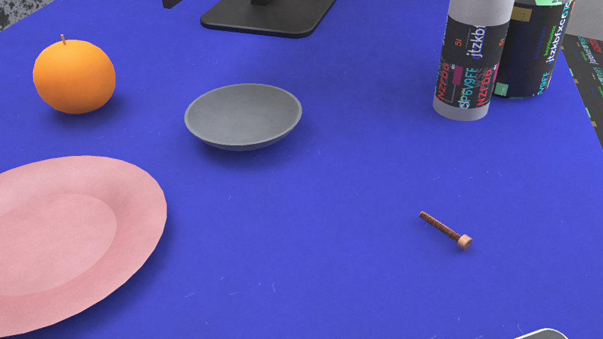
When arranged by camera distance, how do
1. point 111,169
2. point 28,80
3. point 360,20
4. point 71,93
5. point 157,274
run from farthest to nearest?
point 360,20 > point 28,80 > point 71,93 > point 111,169 > point 157,274

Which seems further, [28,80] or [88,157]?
[28,80]

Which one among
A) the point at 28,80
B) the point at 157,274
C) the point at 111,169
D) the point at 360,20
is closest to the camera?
the point at 157,274

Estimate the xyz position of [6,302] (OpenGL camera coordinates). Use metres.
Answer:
(-0.197, -0.089, -0.337)

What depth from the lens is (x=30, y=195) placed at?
0.426 metres

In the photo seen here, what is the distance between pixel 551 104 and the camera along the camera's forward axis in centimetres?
53.9

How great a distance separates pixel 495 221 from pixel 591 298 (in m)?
0.086

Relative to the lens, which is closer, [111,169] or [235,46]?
[111,169]

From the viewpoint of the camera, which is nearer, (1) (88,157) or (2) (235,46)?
(1) (88,157)

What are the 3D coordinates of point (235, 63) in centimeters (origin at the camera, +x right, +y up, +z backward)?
(-8.3, 13.2, -62.9)

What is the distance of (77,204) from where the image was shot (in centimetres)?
42.0

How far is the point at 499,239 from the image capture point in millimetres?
385

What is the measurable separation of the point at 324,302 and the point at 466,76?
272 millimetres

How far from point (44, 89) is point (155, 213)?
0.208 metres

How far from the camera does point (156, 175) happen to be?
1.493 ft

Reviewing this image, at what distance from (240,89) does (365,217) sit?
21.2cm

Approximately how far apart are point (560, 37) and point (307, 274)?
0.362 m

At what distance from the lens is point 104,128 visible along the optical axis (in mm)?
518

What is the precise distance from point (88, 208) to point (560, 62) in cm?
55.7

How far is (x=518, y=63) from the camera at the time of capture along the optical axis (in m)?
0.518

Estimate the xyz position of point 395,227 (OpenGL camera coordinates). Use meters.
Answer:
(0.074, -0.046, -0.397)

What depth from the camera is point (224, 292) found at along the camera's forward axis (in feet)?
1.148

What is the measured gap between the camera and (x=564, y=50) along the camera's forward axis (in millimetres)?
2563
